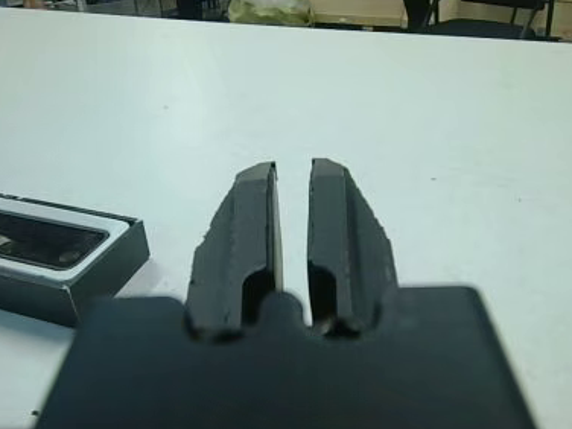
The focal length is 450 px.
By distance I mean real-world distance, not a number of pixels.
I'd like to know the distance between the point at (26, 259) and the point at (5, 403).
2.2 in
I'd like to know the distance between the point at (298, 32) and the point at (0, 397).
23.8 in
I'd like to know the distance between the point at (50, 333) and the point at (257, 102).
10.6 in
Estimate depth: the point at (26, 259).
7.3 in
Does the point at (5, 403) lie farther from the camera than the point at (206, 158)?
no
Give the depth of the point at (257, 102) relative to the camera.
15.6 in
